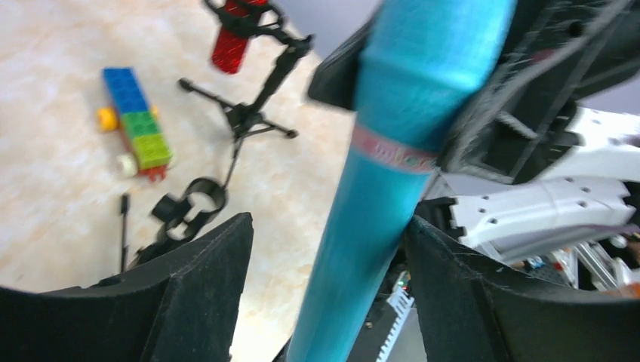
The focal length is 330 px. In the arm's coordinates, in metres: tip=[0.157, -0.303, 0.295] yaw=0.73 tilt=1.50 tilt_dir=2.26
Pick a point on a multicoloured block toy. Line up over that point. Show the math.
Multicoloured block toy: at (130, 117)
Where the gripper would land: (325, 223)
Gap right in the image: about -0.117 m
Gap up in the image: about 0.198 m
Image right, in the arm's axes = (cos(yaw), sin(yaw)) = (cos(0.73), sin(0.73)) = (0.745, 0.667)
Image up, in the arm's axes = (-sin(yaw), cos(yaw)) = (-0.667, 0.745)
Move = gap right * image right + gap up * image up = -0.117 * (0.745, 0.667) + 0.198 * (-0.667, 0.745) = (-0.219, 0.069) m
Goal = tip + move = (0.157, -0.303) + (-0.219, 0.069) = (-0.062, -0.234) m
Distance to move = sqrt((-0.219)^2 + 0.069^2) = 0.230 m
Lined up to begin with (within 0.02 m)? 0.230 >= 0.02, so no
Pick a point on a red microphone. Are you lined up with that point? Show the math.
Red microphone: at (229, 47)
Where the gripper would land: (325, 223)
Gap right in the image: about -0.046 m
Gap up in the image: about 0.287 m
Image right, in the arm's axes = (cos(yaw), sin(yaw)) = (cos(0.73), sin(0.73)) = (0.745, 0.667)
Image up, in the arm's axes = (-sin(yaw), cos(yaw)) = (-0.667, 0.745)
Move = gap right * image right + gap up * image up = -0.046 * (0.745, 0.667) + 0.287 * (-0.667, 0.745) = (-0.226, 0.183) m
Goal = tip + move = (0.157, -0.303) + (-0.226, 0.183) = (-0.069, -0.120) m
Distance to move = sqrt((-0.226)^2 + 0.183^2) = 0.291 m
Lined up (within 0.02 m)? 0.291 >= 0.02, so no
